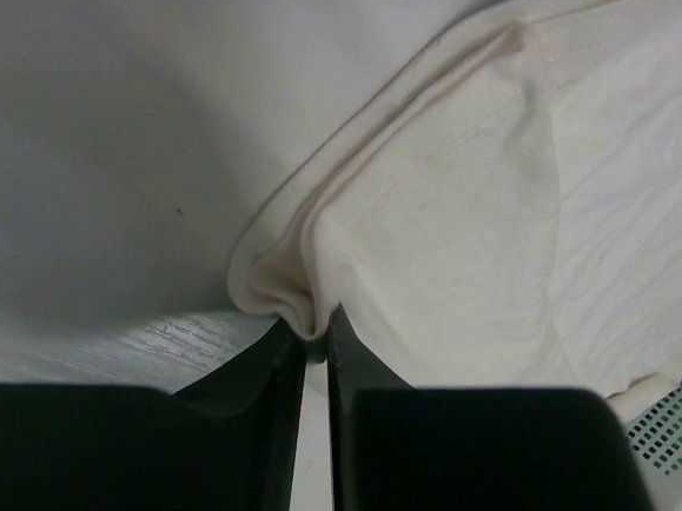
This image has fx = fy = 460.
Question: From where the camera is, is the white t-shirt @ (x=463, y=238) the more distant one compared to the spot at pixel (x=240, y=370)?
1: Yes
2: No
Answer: 1

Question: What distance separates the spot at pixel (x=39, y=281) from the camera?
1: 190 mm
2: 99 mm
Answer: 2

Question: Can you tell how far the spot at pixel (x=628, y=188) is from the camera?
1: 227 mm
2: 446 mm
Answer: 1

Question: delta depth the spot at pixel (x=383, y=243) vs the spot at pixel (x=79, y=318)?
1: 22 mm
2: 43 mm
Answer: 2

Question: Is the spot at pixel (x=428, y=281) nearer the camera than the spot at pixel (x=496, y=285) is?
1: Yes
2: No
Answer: 1

